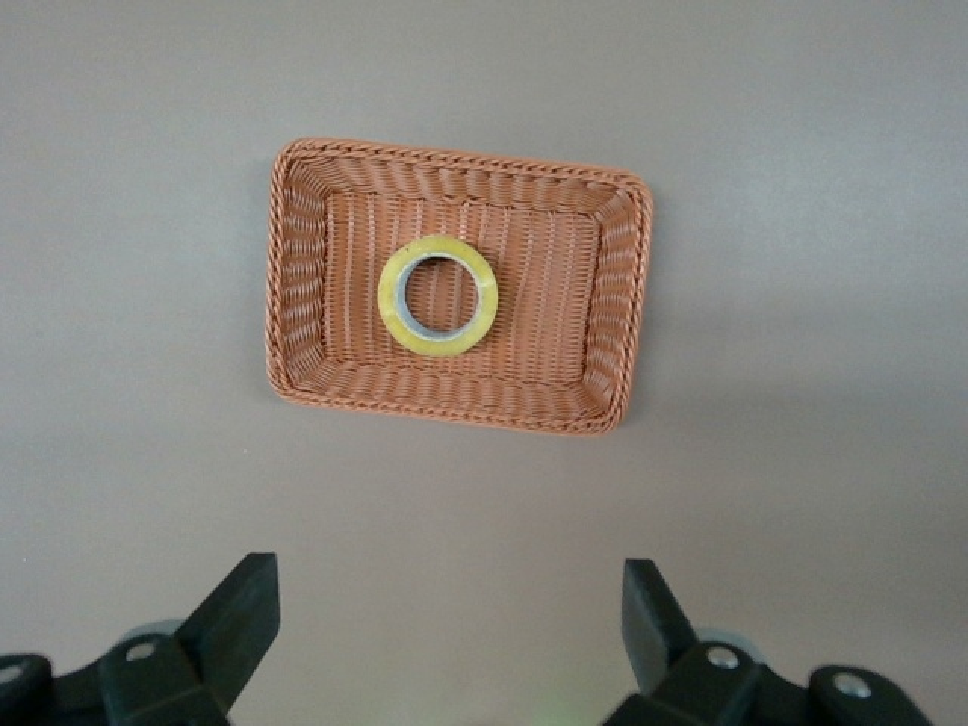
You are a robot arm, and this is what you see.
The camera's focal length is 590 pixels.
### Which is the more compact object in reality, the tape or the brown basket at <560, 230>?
the tape

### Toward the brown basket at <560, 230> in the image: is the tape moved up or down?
up

